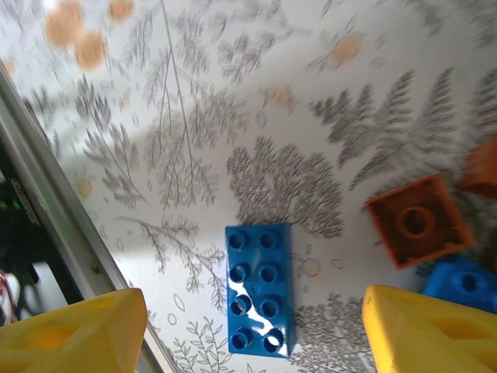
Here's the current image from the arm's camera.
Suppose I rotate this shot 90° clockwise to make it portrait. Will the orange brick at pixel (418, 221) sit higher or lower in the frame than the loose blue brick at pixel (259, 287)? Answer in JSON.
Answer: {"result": "lower"}
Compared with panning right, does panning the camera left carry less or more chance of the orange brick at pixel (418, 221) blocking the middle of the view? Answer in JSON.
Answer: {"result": "less"}
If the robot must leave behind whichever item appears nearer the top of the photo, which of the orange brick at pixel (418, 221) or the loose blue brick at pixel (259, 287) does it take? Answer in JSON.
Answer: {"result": "the loose blue brick"}
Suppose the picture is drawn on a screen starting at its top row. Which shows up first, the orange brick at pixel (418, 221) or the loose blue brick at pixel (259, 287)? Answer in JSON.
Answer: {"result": "the orange brick"}
